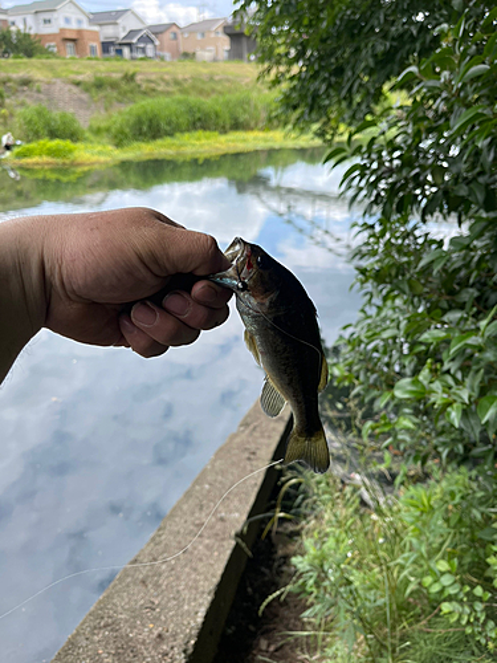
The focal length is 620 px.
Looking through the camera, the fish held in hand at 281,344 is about 50 cm away.
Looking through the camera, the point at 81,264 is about 53 cm away.
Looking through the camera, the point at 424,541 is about 72 cm away.
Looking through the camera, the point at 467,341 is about 61 cm away.
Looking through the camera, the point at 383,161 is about 71 cm away.
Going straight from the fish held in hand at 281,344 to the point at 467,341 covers 22 cm.
